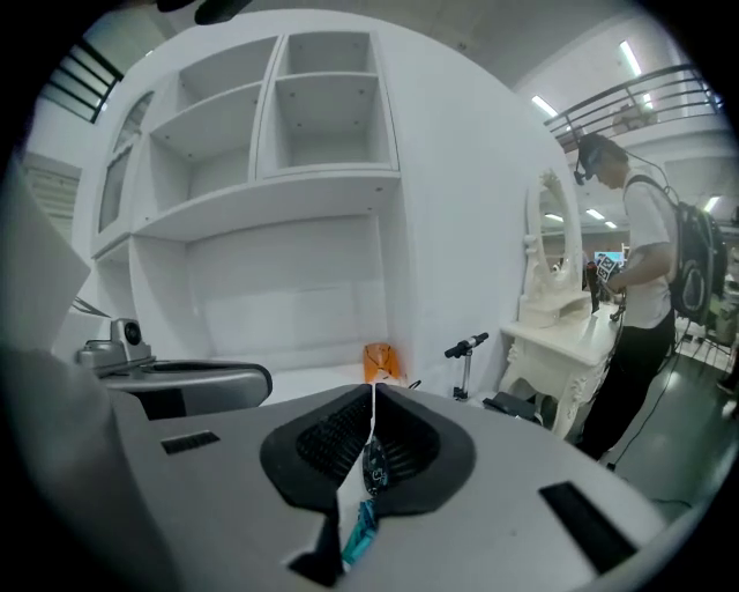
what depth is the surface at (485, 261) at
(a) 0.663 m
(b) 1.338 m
a
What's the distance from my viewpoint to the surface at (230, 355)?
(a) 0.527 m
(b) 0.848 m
a
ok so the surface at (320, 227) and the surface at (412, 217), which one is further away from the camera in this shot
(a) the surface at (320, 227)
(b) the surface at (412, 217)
a
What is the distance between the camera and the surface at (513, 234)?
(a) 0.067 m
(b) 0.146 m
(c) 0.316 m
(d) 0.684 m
d
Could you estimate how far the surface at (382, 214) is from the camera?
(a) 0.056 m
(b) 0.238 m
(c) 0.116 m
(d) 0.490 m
d
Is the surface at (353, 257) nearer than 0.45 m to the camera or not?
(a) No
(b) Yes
a
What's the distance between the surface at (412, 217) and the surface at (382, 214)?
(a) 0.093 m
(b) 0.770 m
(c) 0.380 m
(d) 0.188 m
d
